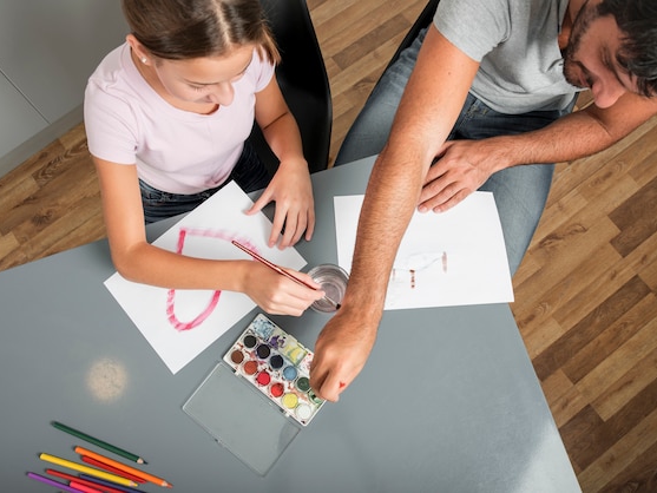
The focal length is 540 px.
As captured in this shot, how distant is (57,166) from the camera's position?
187 centimetres

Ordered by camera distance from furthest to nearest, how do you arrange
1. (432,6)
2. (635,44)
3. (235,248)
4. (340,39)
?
(340,39) → (432,6) → (235,248) → (635,44)

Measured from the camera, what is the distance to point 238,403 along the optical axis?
0.86m

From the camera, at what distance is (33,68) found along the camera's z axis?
1585 millimetres

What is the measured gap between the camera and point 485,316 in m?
0.91

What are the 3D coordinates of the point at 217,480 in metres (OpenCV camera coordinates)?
(-0.17, 0.36, 0.83)

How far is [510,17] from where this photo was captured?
1047 millimetres

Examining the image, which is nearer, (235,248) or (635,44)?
(635,44)

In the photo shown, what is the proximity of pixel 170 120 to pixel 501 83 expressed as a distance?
29.3 inches

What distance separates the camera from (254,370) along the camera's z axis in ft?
2.84

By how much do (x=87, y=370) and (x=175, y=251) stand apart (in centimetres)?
24

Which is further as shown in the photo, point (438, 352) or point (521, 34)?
point (521, 34)

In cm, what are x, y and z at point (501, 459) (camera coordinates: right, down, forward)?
(27, 33, 85)

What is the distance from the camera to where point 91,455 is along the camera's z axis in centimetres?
83

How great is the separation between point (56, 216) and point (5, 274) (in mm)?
1009

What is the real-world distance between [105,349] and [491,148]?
0.85 m

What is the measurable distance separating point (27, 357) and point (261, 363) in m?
0.38

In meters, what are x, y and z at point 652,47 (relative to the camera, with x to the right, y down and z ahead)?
(0.46, -0.28, 0.77)

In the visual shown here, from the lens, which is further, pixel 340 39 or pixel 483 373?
pixel 340 39

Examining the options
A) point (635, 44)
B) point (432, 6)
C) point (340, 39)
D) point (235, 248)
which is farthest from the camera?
point (340, 39)

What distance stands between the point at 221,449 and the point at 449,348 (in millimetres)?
400

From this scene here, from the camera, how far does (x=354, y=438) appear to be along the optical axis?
85 cm

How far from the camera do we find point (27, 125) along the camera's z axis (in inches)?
68.8
